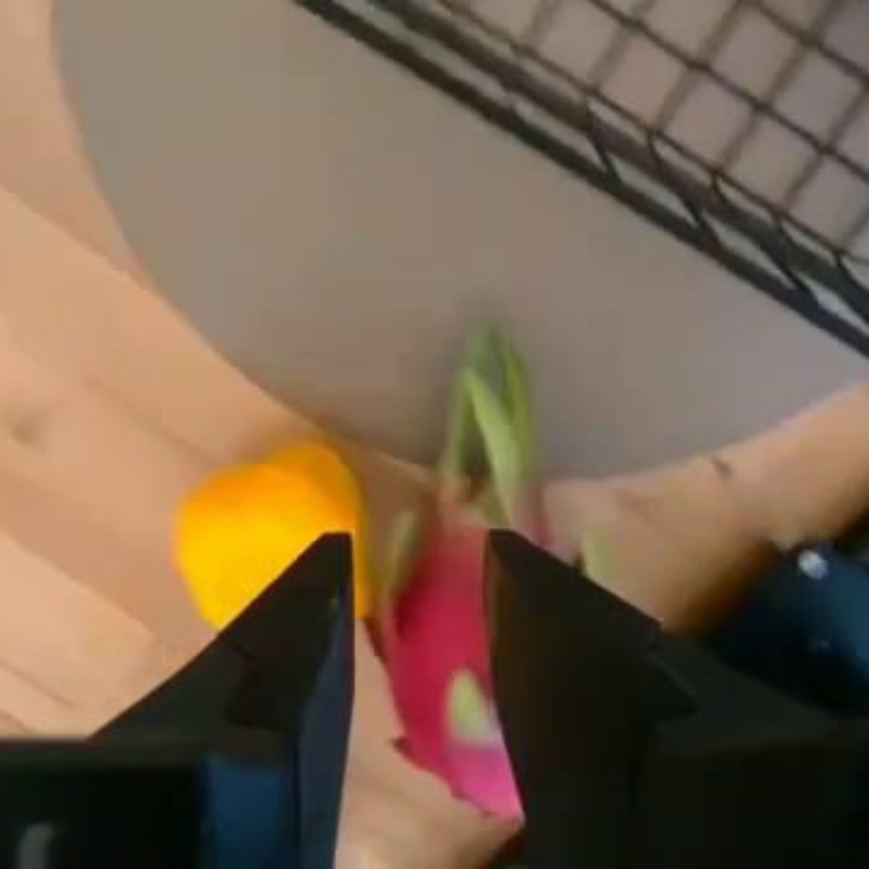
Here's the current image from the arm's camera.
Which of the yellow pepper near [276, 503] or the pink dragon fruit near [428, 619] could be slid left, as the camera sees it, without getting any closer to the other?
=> the yellow pepper
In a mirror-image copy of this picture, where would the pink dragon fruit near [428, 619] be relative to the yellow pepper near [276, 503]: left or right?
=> left
